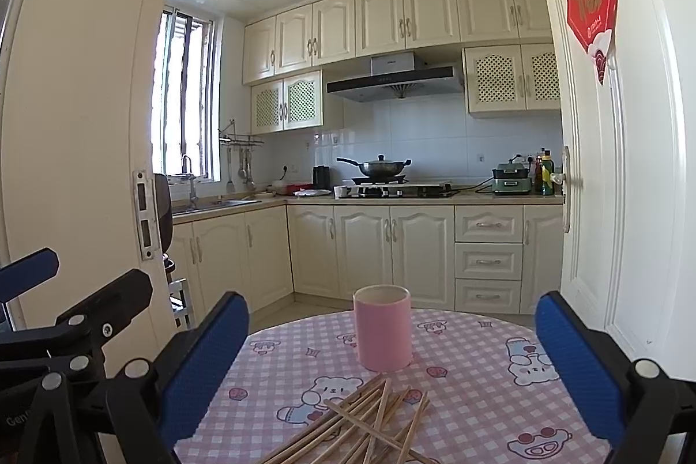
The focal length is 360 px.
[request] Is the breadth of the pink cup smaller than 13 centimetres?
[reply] yes
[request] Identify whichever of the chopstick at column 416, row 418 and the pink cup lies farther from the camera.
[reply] the pink cup
